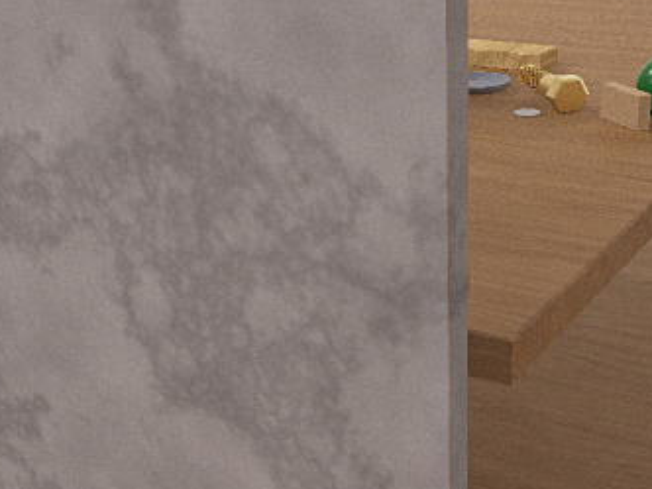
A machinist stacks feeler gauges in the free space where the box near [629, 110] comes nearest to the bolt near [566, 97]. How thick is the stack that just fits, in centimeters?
2.3
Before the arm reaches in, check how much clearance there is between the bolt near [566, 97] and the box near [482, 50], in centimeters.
6.7
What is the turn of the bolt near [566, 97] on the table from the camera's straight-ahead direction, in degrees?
13
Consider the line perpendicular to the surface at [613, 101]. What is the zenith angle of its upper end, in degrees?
89
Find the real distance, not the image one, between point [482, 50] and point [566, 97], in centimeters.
20.7
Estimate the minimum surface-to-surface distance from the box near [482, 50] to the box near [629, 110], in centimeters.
17.9
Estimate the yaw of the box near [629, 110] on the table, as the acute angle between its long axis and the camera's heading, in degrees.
20
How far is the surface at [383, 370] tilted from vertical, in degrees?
0
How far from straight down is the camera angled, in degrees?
69
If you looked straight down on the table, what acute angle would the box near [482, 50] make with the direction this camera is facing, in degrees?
54
